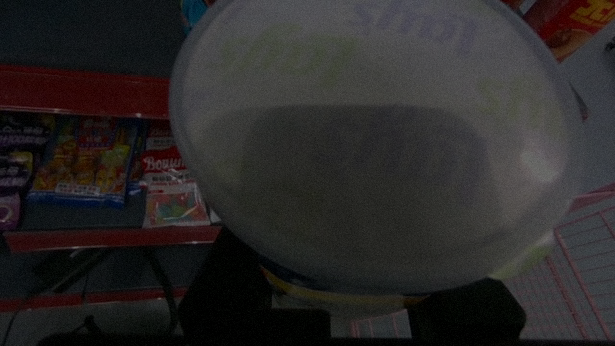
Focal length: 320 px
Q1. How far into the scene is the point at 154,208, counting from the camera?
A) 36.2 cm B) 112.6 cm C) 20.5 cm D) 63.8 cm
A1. D

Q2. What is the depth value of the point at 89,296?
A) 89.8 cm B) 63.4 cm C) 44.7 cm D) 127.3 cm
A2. A

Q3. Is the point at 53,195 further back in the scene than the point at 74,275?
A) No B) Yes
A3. A

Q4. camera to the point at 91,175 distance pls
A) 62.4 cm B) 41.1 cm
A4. A

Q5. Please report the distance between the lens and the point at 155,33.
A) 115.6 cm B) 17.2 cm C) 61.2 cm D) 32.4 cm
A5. D

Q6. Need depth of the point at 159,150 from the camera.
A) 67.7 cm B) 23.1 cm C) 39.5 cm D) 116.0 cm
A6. A

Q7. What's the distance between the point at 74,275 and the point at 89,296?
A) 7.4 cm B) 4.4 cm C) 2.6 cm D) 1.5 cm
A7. A

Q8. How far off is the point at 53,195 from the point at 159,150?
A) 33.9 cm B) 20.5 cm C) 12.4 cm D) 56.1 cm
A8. B

